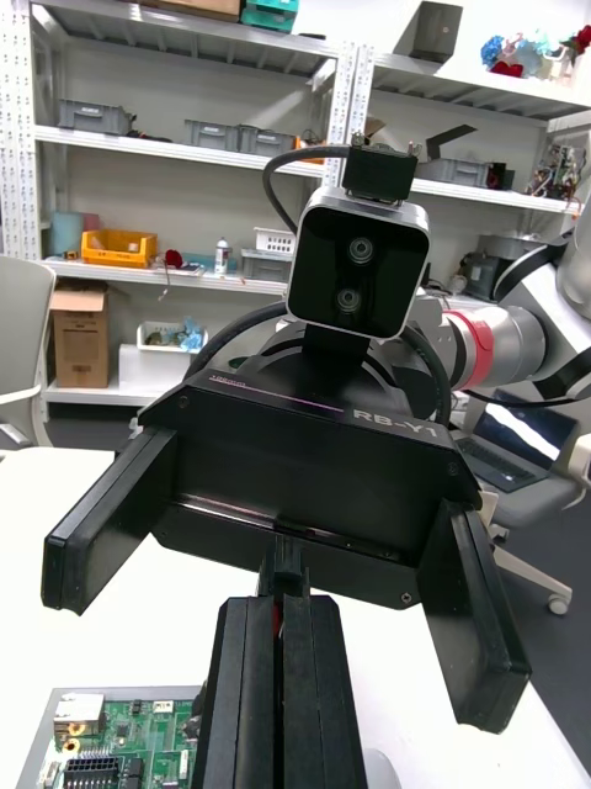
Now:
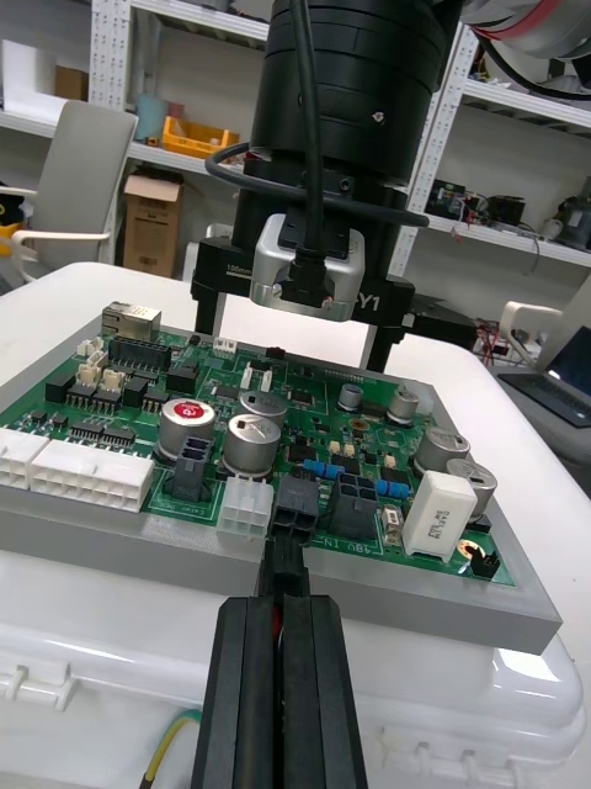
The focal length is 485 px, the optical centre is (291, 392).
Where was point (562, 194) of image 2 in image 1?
[460, 250]
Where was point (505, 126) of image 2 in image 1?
hidden
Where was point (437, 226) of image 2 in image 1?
hidden
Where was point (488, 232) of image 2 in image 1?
hidden
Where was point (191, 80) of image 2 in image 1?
[103, 190]
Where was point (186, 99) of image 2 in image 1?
[100, 207]
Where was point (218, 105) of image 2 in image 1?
[132, 210]
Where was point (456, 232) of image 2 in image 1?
hidden
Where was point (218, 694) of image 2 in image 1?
on the gripper
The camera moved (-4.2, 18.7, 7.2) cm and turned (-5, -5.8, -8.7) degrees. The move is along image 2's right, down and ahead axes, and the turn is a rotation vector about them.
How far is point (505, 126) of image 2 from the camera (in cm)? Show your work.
In image 1: hidden, so can't triangulate
Depth by eye: about 254.1 cm
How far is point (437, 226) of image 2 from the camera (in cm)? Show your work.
In image 1: hidden, so can't triangulate
Depth by eye: about 237.2 cm
